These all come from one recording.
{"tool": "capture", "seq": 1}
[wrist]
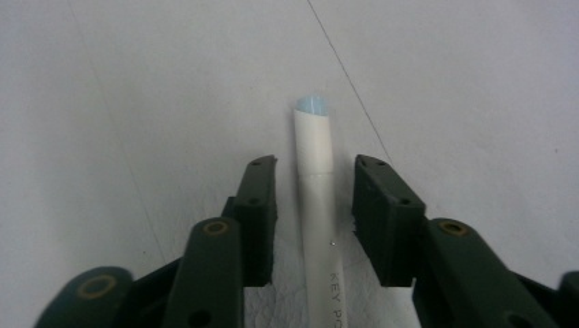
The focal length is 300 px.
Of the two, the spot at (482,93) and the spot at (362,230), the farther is the spot at (482,93).
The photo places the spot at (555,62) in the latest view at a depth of 11.6 cm.
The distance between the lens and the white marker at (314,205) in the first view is 10.0 cm.
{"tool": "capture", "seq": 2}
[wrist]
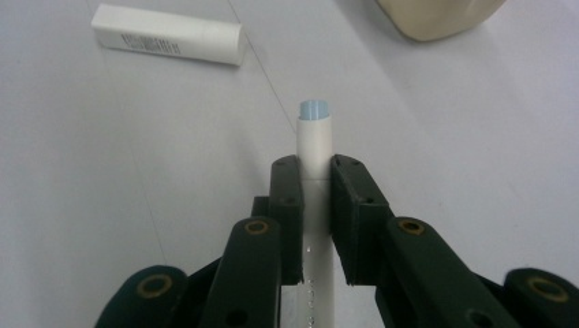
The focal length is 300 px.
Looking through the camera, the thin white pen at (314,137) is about 9.5 cm away.
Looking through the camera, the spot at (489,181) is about 18.1 cm away.
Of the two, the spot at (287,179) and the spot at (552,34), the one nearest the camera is the spot at (287,179).
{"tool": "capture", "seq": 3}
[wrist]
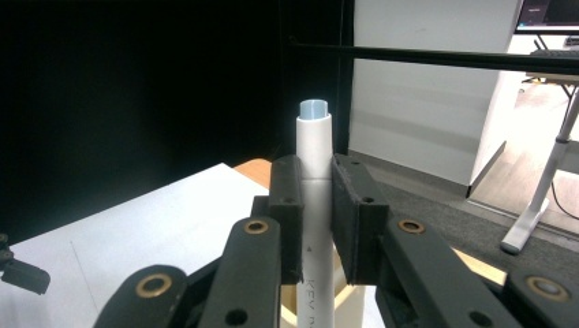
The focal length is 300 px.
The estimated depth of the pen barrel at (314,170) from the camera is 9.8 cm.
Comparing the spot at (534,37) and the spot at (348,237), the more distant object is the spot at (534,37).
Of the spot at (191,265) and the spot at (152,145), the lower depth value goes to the spot at (191,265).
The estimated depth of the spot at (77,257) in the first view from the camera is 10.8 cm.
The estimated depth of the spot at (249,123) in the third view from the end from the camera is 11.3 cm.
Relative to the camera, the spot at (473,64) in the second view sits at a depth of 21.1 cm.
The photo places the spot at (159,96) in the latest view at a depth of 86.9 cm.
